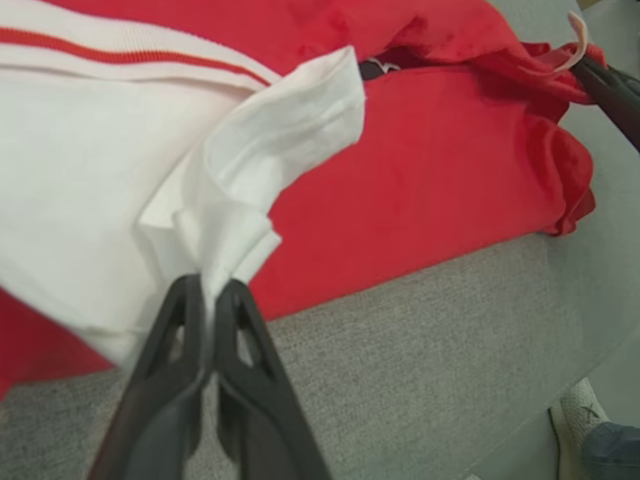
Query: From where the camera stands, is pixel x=109, y=97 or pixel x=444, y=294 closer?
[A] pixel x=109, y=97
[B] pixel x=444, y=294
Result: A
Query: Which of the two, pixel x=617, y=297 or pixel x=401, y=408, is further from the camera?
[A] pixel x=401, y=408
[B] pixel x=617, y=297
Result: B
Query: How much distance separates the camera from pixel x=529, y=83?
[A] 12.3 cm
[B] 48.2 cm
[C] 30.6 cm
[D] 19.4 cm
Result: C
Query: Say which is more distant from the camera: pixel x=432, y=334 or pixel x=562, y=300.
[A] pixel x=562, y=300
[B] pixel x=432, y=334
Result: A
Query: For the log: distance between pixel x=401, y=408 and pixel x=432, y=334?
[A] 2.4 cm
[B] 8.8 cm
[C] 3.7 cm
[D] 5.7 cm
Result: C
Query: Work out how far pixel x=109, y=97 is from pixel x=444, y=294.
[A] 1.7 cm
[B] 8.0 cm
[C] 3.7 cm
[D] 17.3 cm
Result: D
